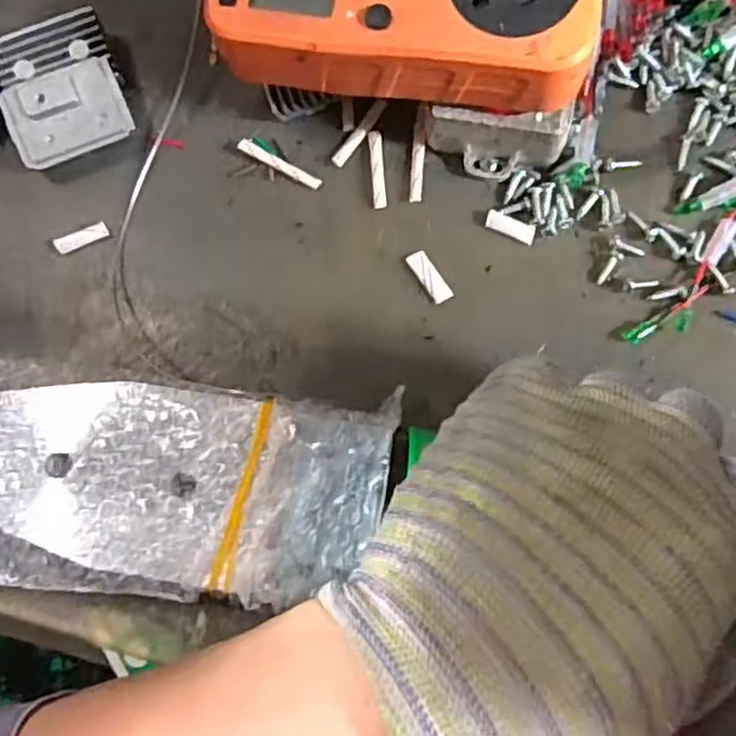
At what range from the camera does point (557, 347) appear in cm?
27.0

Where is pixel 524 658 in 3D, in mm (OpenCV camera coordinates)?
(35, 64, 164)

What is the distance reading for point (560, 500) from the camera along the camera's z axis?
0.178m

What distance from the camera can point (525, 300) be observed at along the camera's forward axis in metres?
0.273

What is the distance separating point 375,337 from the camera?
27.4 centimetres

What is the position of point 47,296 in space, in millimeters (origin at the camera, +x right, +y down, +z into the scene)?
(-127, -29, 282)

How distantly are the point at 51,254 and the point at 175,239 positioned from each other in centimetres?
5.0

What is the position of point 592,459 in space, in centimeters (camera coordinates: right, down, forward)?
(5.7, 2.3, 18.3)

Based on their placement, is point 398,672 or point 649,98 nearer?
point 398,672

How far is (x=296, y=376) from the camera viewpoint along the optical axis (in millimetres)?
275

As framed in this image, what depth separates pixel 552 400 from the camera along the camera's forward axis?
0.201m

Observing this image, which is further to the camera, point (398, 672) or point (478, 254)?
point (478, 254)

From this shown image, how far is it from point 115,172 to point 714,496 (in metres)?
0.248

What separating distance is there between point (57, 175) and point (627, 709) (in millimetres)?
271

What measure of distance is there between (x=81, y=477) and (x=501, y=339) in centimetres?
15.4

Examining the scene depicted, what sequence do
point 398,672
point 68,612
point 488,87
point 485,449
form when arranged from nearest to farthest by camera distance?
point 398,672 → point 485,449 → point 488,87 → point 68,612

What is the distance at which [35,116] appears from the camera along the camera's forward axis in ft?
0.909

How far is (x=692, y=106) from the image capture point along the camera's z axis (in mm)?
275

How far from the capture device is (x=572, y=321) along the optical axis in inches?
10.69

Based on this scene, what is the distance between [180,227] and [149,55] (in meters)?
0.081

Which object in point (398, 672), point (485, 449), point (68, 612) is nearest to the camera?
point (398, 672)

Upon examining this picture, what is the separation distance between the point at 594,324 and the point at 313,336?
0.353 feet

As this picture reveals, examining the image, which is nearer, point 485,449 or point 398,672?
point 398,672
